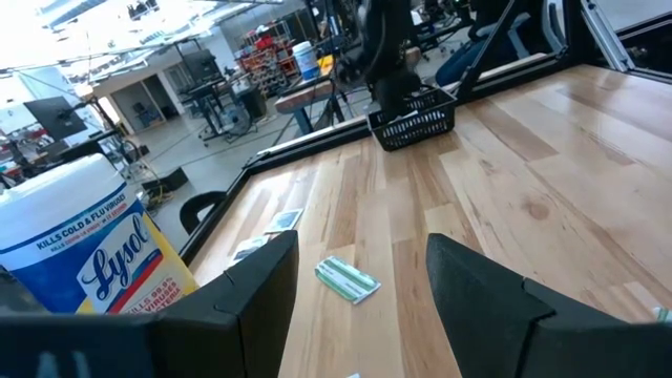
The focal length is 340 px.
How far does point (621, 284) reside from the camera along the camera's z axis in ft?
0.821

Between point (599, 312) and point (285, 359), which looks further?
point (285, 359)

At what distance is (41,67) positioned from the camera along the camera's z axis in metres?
4.048

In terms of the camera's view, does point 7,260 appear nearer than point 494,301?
No

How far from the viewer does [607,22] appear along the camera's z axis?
0.661 m

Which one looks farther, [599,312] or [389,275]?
[389,275]

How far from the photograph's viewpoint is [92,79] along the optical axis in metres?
4.395

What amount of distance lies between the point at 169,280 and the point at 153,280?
17mm

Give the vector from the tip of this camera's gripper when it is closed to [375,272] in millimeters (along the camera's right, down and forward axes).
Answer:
(29, 67, 252)

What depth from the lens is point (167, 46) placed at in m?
4.706

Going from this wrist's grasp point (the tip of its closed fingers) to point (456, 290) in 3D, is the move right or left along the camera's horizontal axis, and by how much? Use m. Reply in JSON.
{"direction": "right", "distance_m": 0.020}

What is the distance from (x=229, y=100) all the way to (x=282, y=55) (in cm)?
97.8

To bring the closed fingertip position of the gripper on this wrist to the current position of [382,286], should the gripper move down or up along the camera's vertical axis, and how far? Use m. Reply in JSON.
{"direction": "down", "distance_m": 0.075}

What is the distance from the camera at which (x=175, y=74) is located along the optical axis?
4865 mm

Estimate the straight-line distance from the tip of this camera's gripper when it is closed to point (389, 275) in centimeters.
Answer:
25.3

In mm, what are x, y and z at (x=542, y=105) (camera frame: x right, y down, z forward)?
(361, -153, 599)

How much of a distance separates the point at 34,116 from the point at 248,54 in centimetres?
260.0

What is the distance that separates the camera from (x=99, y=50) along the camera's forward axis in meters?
4.380

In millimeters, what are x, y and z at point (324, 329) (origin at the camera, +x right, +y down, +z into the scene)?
(-13, 129, 317)

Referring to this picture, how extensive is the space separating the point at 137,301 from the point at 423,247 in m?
0.306

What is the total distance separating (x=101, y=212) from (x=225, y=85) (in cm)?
481.9

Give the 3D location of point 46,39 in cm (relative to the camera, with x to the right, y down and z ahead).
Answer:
(-355.4, -185.2, 409.6)

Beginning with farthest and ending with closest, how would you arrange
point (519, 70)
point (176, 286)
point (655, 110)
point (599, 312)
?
point (519, 70) → point (655, 110) → point (176, 286) → point (599, 312)

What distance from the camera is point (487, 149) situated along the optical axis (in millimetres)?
521

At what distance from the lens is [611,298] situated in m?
0.243

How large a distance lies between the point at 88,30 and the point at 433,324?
5.612 meters

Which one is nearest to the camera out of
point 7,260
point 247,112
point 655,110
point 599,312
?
point 599,312
